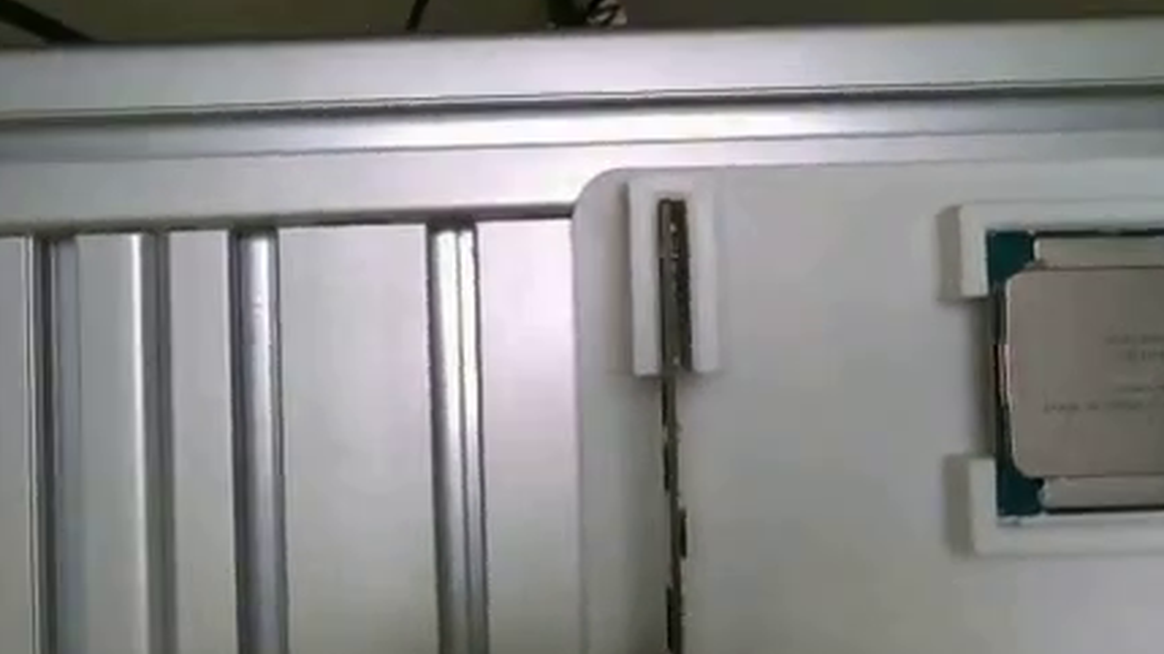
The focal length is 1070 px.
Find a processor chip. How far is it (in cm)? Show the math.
Pixel: (1116, 367)
Edges: (1112, 232), (1120, 508)
Size in pixels = sqrt((1120 - 1112)^2 + (508 - 232)^2) = 276 px
Real size ≈ 5.0 cm
Depth = focal length * real size / size in pixels = 1070 * 5.0 / 276 = 19.4 cm
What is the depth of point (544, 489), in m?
0.212
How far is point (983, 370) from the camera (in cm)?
20.4
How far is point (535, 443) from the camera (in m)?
0.213
